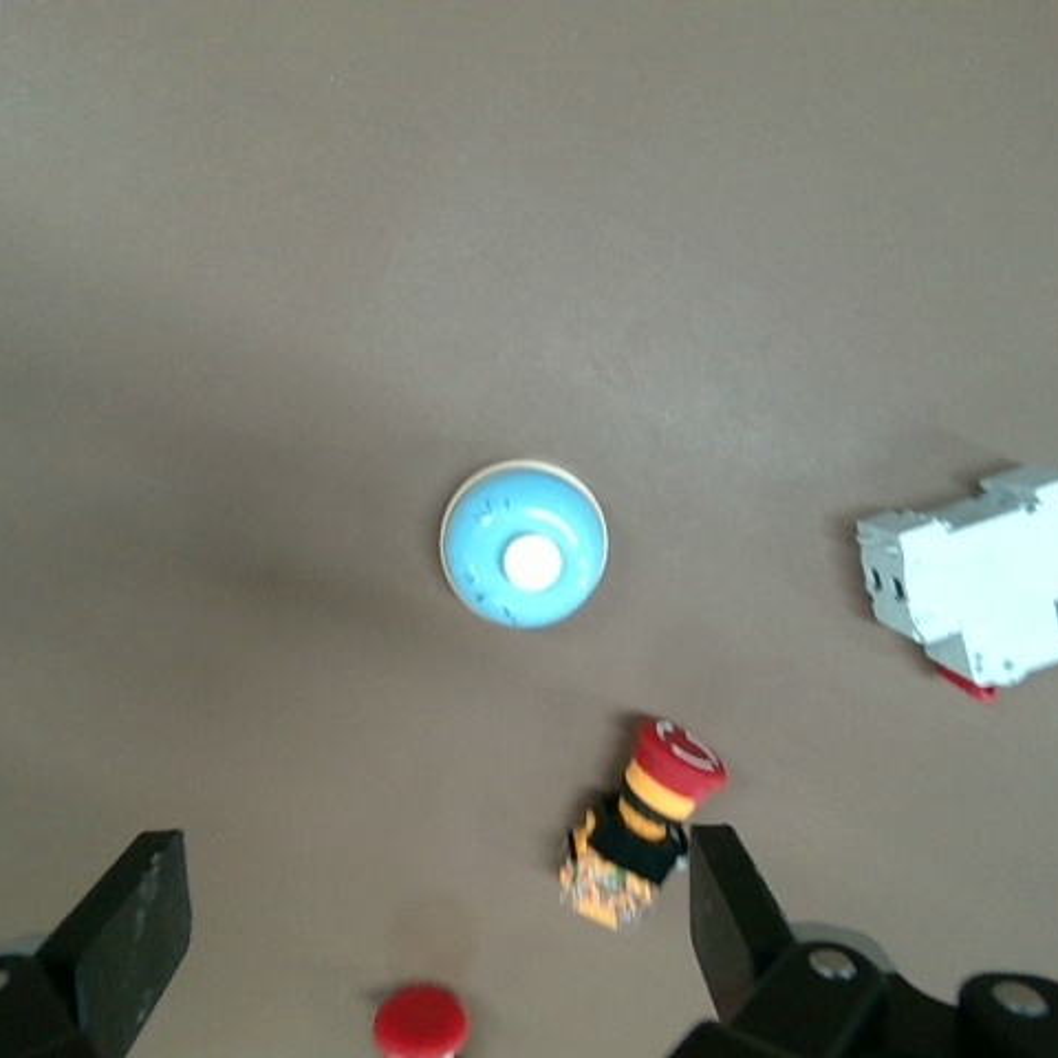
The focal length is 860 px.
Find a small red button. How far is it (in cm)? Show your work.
Pixel: (419, 1023)
Edge pixels: (375, 1019), (468, 1019)
Apparent size = 468 − 375 = 93 px
True size ≈ 3.8 cm
Distance from the camera = focal length × true size ÷ apparent size = 860 × 3.8 ÷ 93 = 35.1 cm
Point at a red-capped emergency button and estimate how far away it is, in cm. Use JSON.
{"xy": [644, 816], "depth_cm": 32.9}
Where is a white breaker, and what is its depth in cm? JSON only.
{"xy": [986, 574], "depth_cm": 30.9}
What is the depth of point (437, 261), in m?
0.318
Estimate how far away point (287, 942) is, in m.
0.358
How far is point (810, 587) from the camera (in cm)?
34.3
